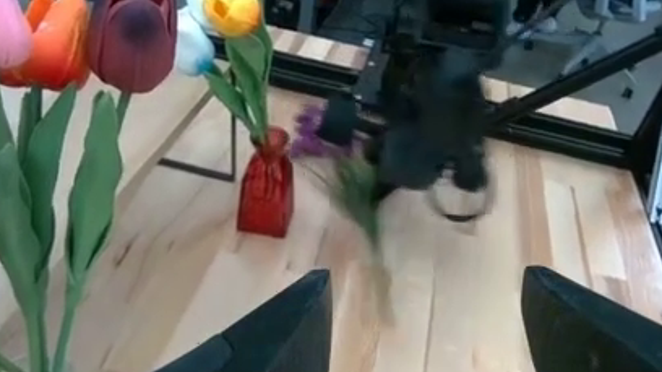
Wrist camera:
[request] In a depth image where larger numbers mean farther from the camera, which would have the larger value, the dark tulip located at (130, 39) or the vase located at (268, 181)?
[reply] the vase
[request] Coming at the vase located at (268, 181) from the side nearest the gripper: is that from the left or right in the image?
[reply] right
[request] If you scatter-plot the objects' pixel coordinates on matplotlib's default y-up axes without inverting them, which of the vase located at (268, 181) or the dark tulip located at (130, 39) is plotted higher?
[reply] the vase
